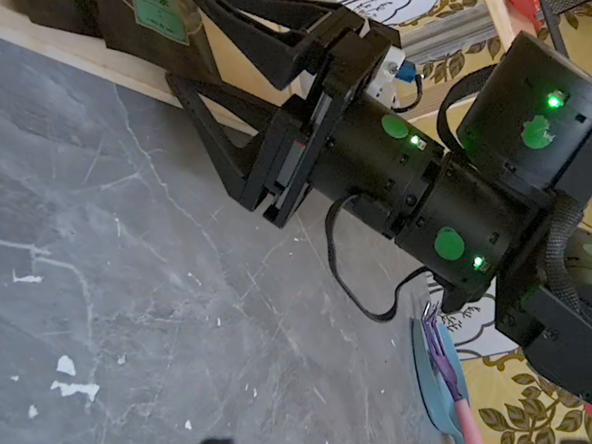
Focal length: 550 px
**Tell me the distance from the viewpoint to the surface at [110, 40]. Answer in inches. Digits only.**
11.1

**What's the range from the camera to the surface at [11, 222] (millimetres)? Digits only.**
256

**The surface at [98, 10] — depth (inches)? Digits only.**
11.1

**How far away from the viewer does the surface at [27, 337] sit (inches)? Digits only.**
10.0

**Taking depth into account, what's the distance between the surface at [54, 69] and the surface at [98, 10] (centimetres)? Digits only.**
3.6

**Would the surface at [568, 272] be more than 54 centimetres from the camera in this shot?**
No

